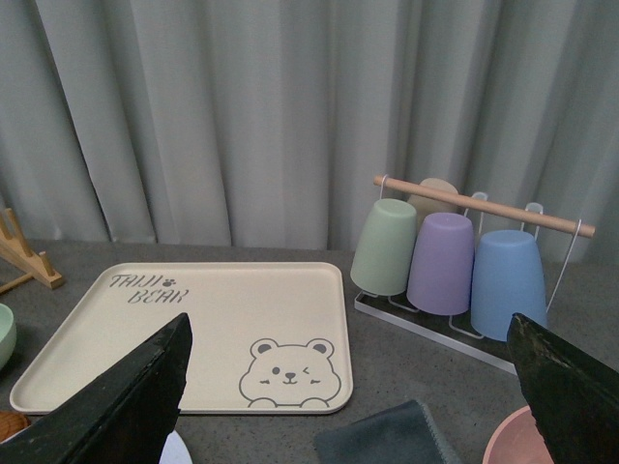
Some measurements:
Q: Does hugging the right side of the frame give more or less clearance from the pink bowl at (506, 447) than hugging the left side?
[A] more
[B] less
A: B
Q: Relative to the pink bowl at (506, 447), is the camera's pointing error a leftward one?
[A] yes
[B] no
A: A
